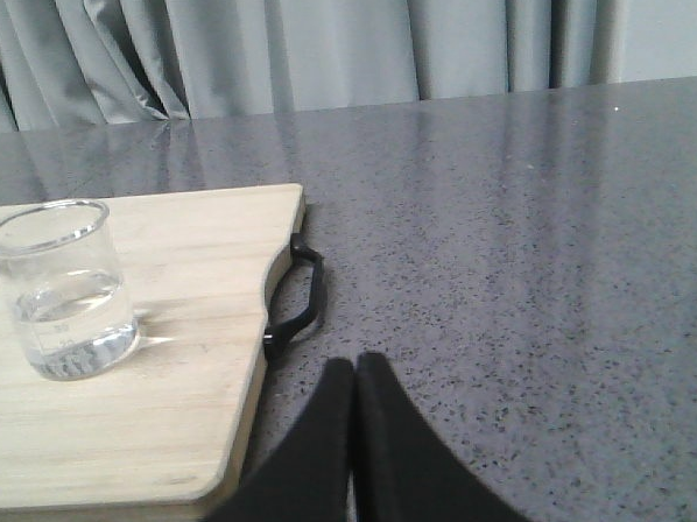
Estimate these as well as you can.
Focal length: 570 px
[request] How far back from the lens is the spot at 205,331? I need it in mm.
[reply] Its depth is about 255 mm.
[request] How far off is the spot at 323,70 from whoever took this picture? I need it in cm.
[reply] The spot at 323,70 sits about 72.5 cm away.
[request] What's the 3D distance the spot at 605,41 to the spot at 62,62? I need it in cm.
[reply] It's about 67.0 cm.
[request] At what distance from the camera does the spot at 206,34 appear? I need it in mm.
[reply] 694 mm, roughly.
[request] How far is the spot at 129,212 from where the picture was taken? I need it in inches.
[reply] Approximately 15.8 in.
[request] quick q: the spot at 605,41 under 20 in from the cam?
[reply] no
